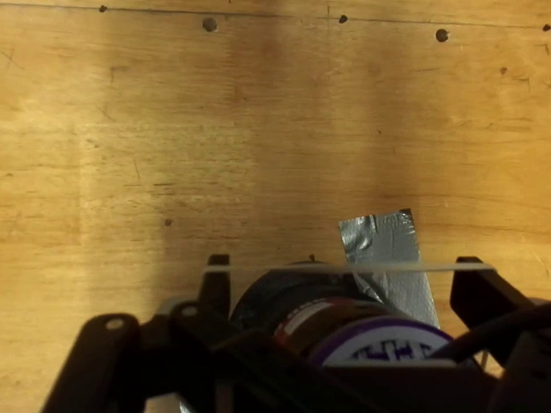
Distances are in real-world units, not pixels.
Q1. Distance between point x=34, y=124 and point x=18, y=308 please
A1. approximately 111mm

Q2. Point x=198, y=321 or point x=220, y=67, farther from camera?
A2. point x=220, y=67

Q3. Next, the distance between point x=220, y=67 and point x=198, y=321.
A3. approximately 200mm

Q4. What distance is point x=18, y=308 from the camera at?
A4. approximately 242mm

